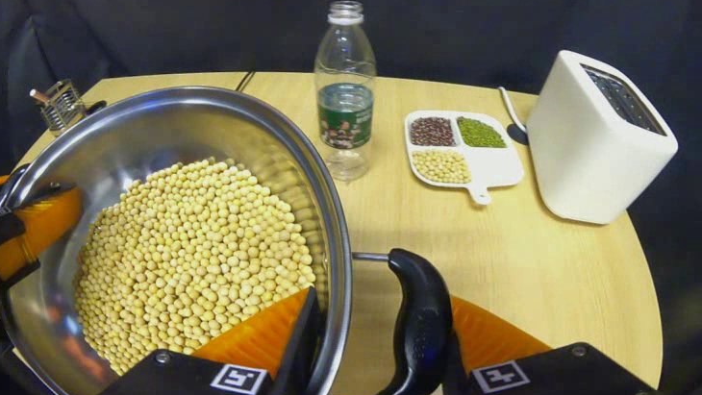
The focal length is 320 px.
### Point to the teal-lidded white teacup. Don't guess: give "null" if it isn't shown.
null

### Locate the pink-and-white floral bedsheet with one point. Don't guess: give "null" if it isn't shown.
null

### Locate the table and estimate the distance from the camera (centimeters). Don't guess: give "null" if it isn't shown.
565,267, 25.1 centimetres

